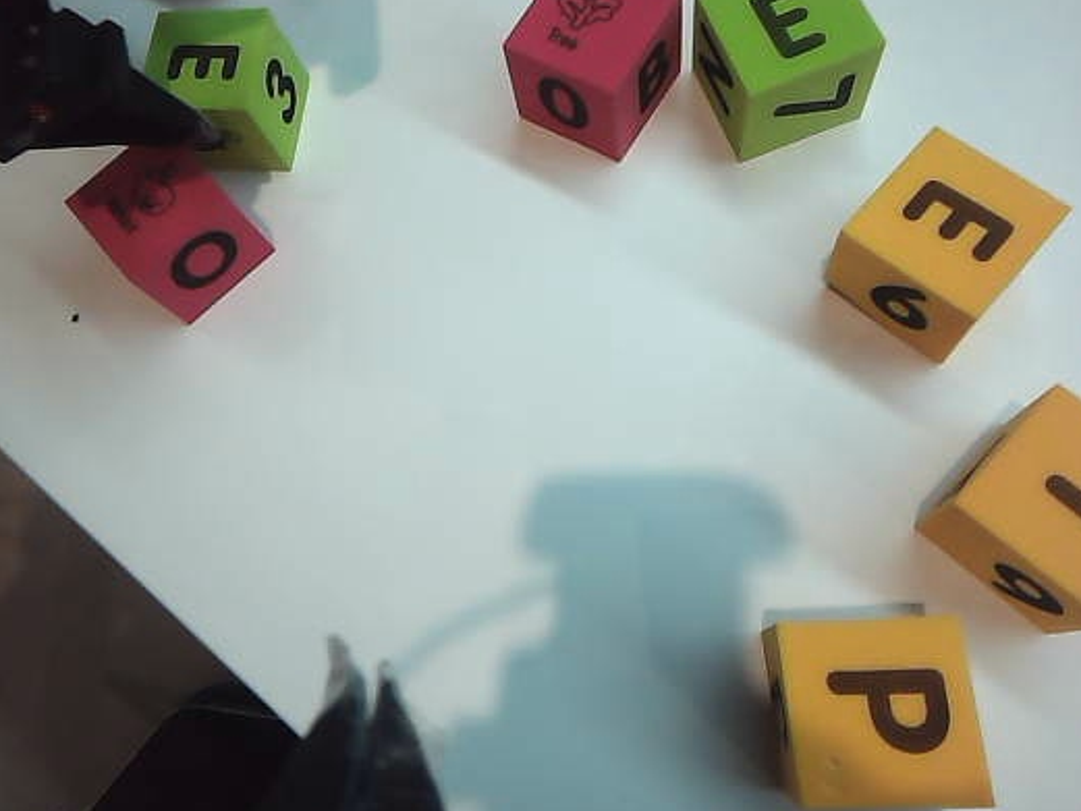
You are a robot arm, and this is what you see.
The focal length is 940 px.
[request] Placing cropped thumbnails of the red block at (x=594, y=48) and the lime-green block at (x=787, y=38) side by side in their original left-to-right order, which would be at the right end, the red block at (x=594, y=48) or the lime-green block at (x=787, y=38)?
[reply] the lime-green block
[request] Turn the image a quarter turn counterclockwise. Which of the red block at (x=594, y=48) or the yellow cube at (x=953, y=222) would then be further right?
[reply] the yellow cube
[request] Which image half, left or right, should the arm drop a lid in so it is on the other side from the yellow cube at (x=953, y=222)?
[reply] left
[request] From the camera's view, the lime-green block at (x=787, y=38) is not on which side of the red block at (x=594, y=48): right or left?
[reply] left
